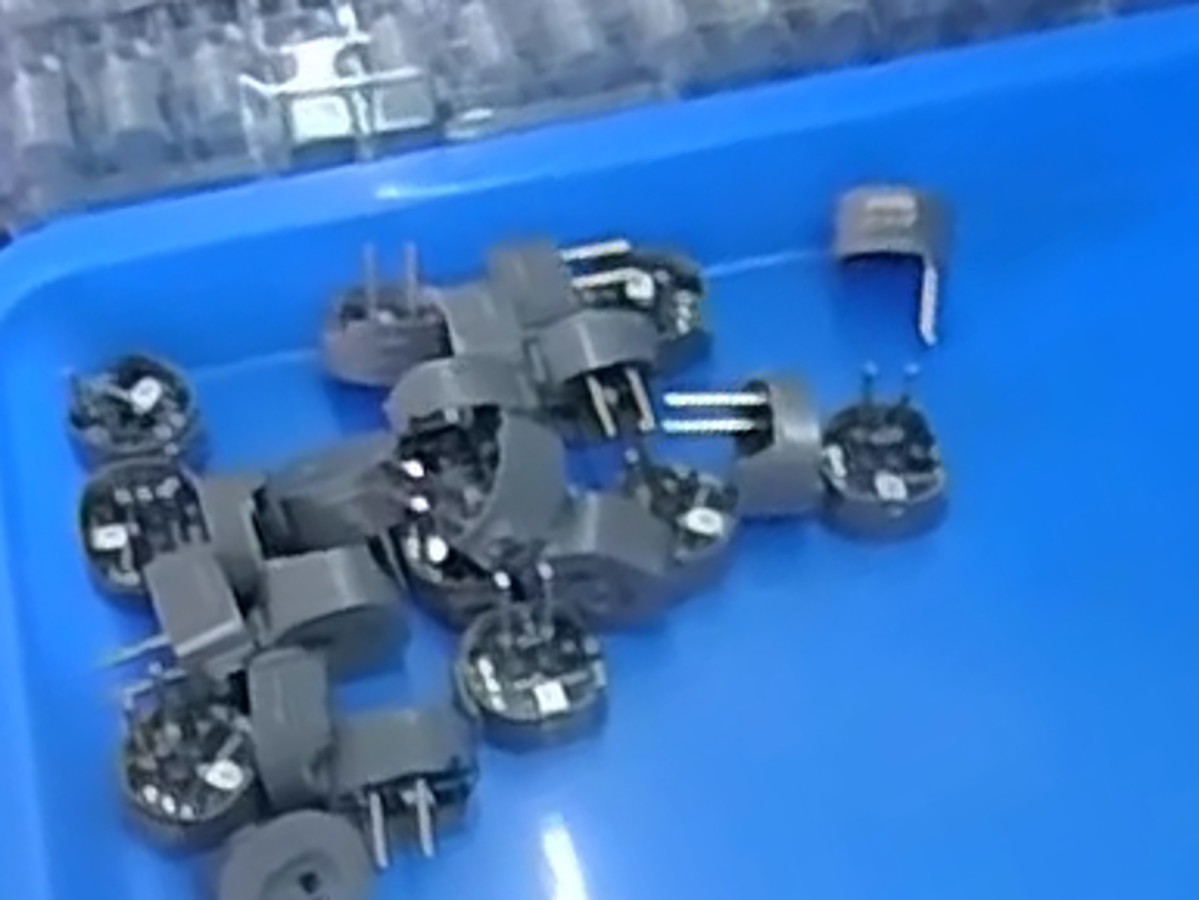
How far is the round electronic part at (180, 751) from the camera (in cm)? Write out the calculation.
Endpoints: (184, 674), (184, 852)
True span ≈ 3.2 cm
Span in the image = 852 - 674 = 178 px
Focal length ≈ 1920 px
Depth = focal length × true span / span in the image = 1920 × 3.2 / 178 = 34.5 cm
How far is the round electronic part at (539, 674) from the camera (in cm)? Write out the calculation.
Endpoints: (453, 674), (605, 674)
True span ≈ 2.9 cm
Span in the image = 605 - 453 = 152 px
Depth = focal length × true span / span in the image = 1920 × 2.9 / 152 = 36.6 cm
